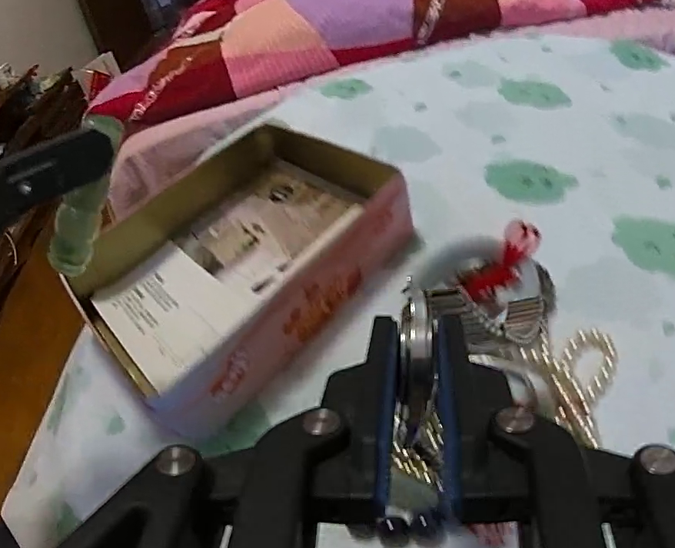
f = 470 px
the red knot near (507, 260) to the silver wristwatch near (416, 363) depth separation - 12.3 cm
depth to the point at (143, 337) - 28.7 cm
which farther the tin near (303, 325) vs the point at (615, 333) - the tin near (303, 325)
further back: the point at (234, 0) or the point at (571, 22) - the point at (234, 0)
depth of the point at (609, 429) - 18.1 cm
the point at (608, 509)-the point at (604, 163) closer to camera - the point at (608, 509)
